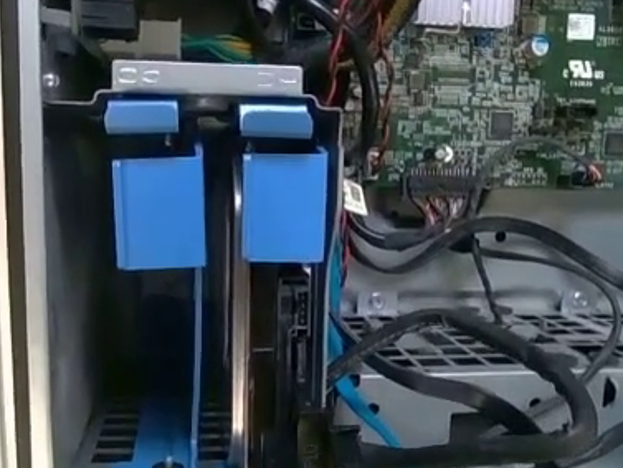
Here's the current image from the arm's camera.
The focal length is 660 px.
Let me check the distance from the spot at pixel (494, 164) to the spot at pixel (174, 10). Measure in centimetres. 16.4 cm.
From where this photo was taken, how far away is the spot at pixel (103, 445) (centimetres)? 21.5 cm.
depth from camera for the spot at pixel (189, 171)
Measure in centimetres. 15.3 cm.
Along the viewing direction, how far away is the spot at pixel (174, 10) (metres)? 0.279 m.
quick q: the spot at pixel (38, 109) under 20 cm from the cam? Yes.
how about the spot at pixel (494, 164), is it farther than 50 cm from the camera No.
